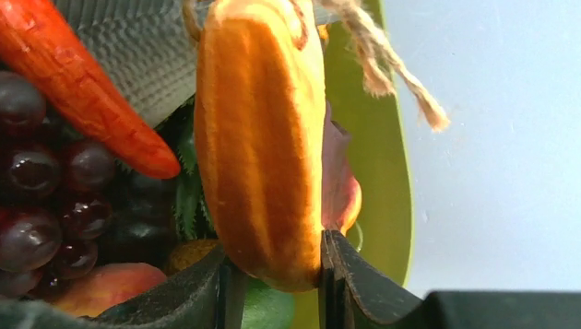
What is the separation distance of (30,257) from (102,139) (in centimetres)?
4.9

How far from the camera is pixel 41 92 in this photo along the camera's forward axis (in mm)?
133

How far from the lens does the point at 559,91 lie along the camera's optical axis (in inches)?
15.46

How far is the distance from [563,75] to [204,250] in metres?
0.377

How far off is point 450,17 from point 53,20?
14.08 inches

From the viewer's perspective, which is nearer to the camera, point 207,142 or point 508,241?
point 207,142

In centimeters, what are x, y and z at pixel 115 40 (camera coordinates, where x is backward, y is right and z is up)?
(-16.7, -7.1, 5.0)

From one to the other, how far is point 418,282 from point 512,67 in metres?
0.370

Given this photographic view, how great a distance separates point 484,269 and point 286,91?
591 mm

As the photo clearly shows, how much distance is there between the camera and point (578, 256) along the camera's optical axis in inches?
19.20

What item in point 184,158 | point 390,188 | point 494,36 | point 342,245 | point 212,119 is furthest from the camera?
point 494,36

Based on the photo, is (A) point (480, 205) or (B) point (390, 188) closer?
(B) point (390, 188)

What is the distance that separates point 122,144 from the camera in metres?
0.156

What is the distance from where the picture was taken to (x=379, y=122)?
0.303m

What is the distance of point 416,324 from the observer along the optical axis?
0.128ft

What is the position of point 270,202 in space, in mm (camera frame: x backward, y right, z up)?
(-83, -4, -8)

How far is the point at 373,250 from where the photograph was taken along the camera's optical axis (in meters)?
0.306

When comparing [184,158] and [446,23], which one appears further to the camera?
[446,23]

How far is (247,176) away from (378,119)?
0.782 feet

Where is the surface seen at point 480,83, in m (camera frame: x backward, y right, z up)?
(-0.417, 0.200, 0.085)

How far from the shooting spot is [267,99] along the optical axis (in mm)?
70

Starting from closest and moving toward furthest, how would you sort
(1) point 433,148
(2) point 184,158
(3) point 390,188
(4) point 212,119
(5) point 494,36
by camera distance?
(4) point 212,119, (2) point 184,158, (3) point 390,188, (5) point 494,36, (1) point 433,148

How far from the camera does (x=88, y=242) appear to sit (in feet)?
0.528
